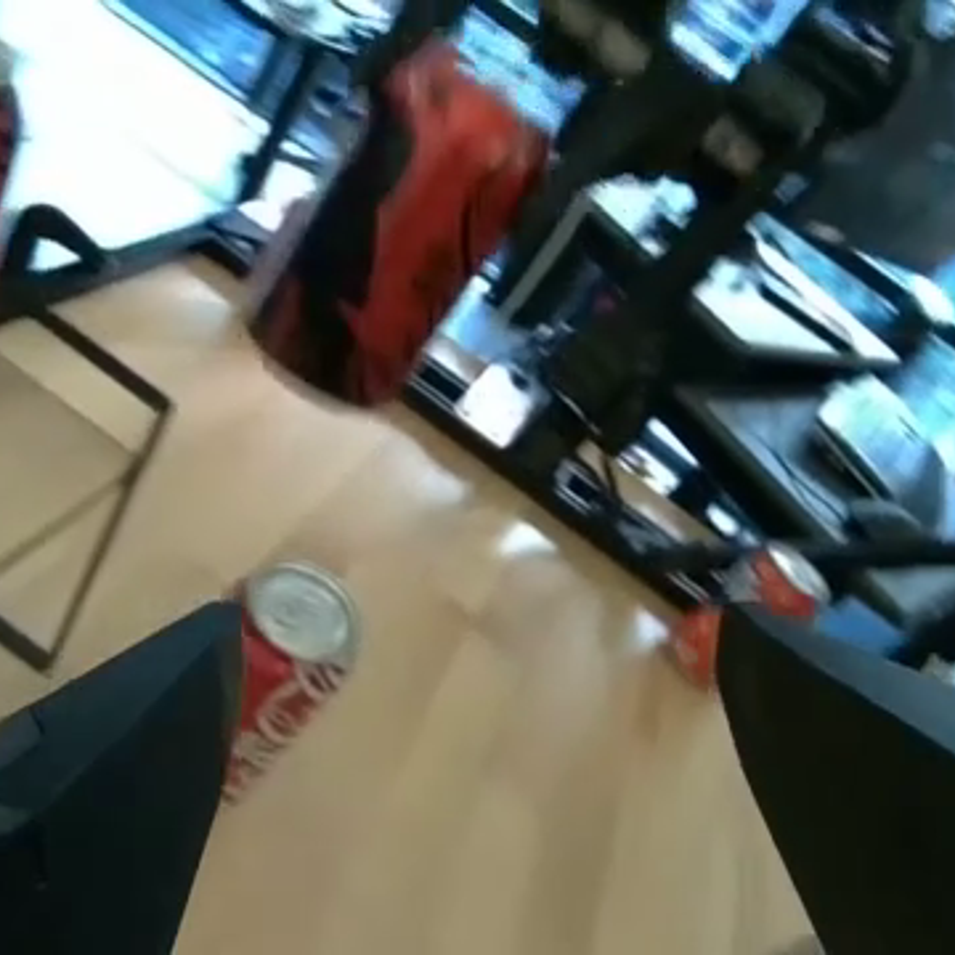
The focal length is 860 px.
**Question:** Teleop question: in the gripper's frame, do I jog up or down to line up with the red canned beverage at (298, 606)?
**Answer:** Down

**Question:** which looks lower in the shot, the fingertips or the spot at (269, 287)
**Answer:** The fingertips

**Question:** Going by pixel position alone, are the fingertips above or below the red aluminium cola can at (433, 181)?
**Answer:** Below

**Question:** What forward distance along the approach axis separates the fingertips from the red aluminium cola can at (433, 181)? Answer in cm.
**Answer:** 20 centimetres

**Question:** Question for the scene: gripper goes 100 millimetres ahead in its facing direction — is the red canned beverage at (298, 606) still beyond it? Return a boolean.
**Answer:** True

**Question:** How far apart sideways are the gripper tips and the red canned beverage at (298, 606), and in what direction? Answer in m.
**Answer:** 0.05 metres to the left

